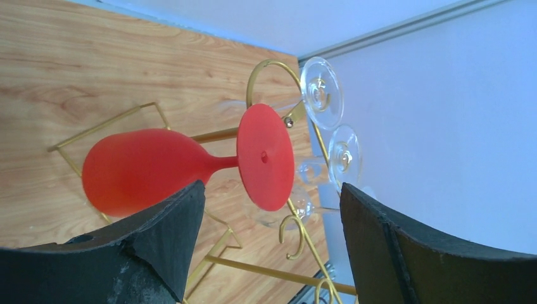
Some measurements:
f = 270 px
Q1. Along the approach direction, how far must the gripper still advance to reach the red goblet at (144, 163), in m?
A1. 0.046 m

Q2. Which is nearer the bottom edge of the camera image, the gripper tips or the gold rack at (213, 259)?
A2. the gold rack at (213, 259)

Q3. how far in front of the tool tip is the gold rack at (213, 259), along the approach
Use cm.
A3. 7.8 cm

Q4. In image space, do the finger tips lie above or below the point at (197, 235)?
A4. above

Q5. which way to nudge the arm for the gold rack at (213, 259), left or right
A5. left

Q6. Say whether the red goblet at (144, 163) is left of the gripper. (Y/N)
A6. Y

